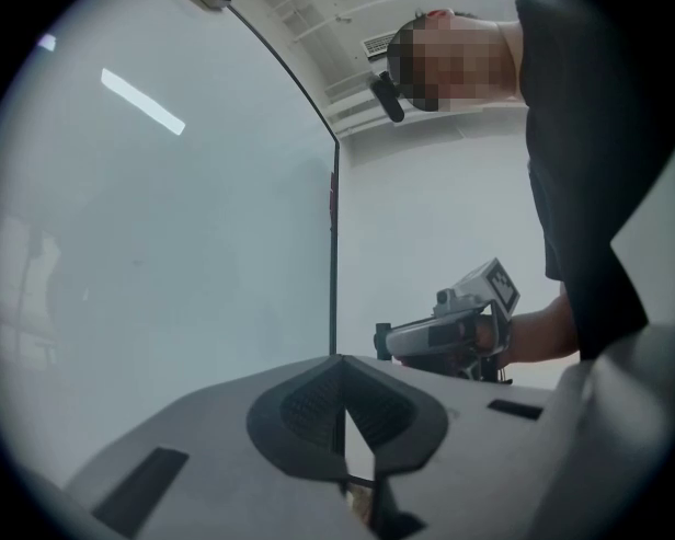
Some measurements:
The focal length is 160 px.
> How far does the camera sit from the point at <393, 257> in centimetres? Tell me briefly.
Maybe 104.9 cm.
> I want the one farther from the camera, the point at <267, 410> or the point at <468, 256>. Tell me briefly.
I think the point at <468, 256>.
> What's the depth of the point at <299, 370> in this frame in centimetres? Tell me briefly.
Its depth is about 8.0 cm.
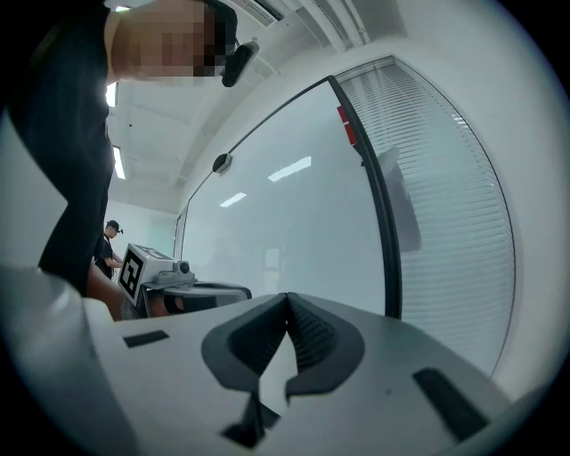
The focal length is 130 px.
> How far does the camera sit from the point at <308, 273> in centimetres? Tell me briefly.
Maybe 22.5 cm.
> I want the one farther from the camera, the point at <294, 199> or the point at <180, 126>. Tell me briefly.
I think the point at <180, 126>.
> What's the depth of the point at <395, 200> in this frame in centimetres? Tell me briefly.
Its depth is about 16.6 cm.
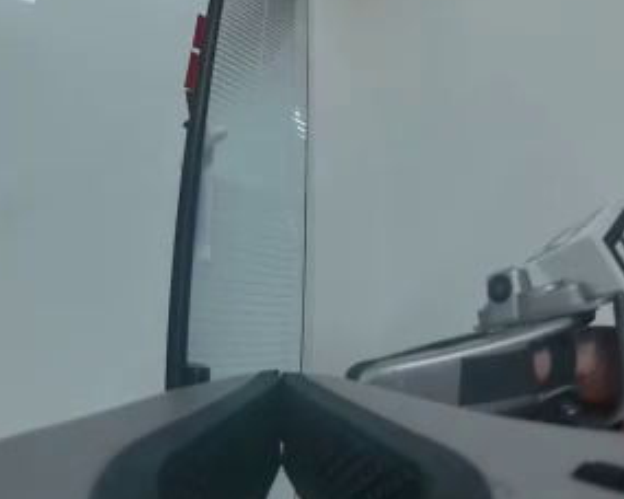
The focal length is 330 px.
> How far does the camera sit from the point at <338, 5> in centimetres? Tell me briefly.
Maybe 113.1 cm.
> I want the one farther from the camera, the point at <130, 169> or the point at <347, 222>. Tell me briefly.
I think the point at <347, 222>.
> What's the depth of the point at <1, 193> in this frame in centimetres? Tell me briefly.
Its depth is about 19.2 cm.
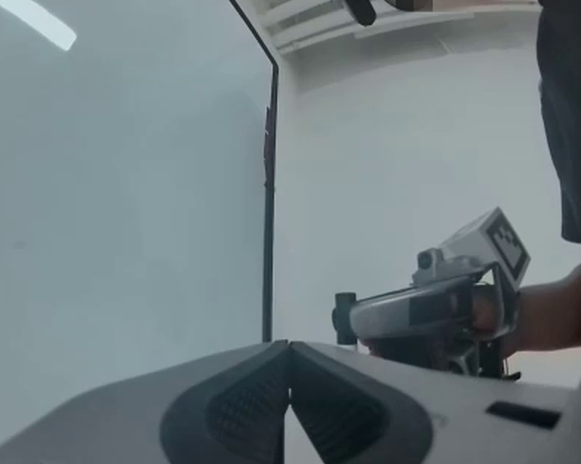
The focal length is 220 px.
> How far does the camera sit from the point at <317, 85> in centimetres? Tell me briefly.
Maybe 142.6 cm.
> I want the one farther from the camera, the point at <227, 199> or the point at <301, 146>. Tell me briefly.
I think the point at <301, 146>.
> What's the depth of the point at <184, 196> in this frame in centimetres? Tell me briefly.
Its depth is about 21.0 cm.
